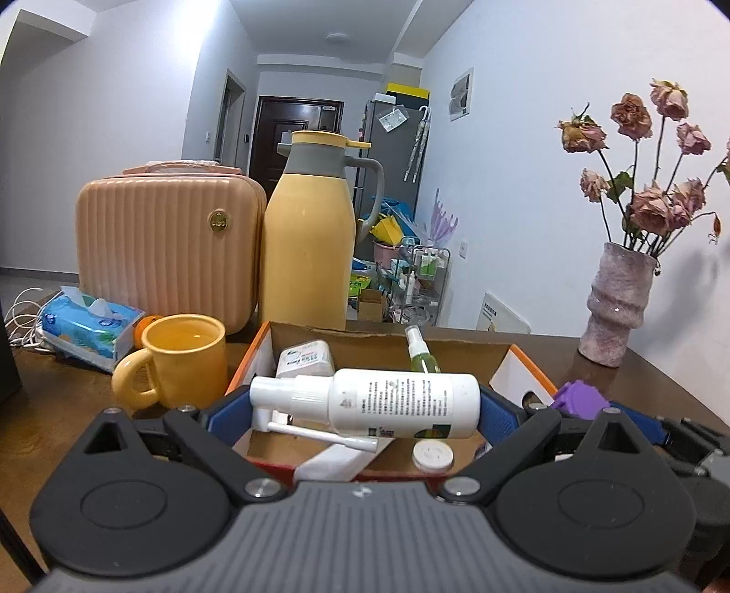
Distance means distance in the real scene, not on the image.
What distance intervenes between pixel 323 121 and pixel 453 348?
4.57 m

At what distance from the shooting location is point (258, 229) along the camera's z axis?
1.490ft

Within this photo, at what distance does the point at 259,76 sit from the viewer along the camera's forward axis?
3775mm

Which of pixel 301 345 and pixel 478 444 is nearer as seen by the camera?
pixel 478 444

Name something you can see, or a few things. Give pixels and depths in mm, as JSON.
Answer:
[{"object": "white spray bottle", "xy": [393, 404], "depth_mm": 123}, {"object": "green spray bottle", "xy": [422, 354], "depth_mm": 384}, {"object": "tissue pack", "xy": [85, 326], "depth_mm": 316}, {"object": "yellow thermos jug", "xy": [308, 242], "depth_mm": 447}, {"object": "cardboard box", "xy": [260, 351], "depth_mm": 359}, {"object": "peach ribbed case", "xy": [164, 242], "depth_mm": 408}]

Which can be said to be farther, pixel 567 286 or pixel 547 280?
pixel 547 280

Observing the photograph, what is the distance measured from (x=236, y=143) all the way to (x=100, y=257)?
12.602 feet

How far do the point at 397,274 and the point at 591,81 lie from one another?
5.940 ft

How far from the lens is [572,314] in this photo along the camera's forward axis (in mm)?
979

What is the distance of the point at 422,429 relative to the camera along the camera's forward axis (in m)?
0.12

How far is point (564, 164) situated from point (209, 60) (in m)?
2.80

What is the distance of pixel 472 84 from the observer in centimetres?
177.9

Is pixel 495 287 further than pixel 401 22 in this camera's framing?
No

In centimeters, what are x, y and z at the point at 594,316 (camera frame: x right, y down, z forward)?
(47.1, 2.5, 58.2)

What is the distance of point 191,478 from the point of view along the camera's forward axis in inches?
2.23

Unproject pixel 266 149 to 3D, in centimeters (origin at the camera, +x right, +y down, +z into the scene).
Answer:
(-133.8, -212.1, 420.4)

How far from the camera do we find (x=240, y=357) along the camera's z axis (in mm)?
447

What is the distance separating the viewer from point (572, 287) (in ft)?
3.24
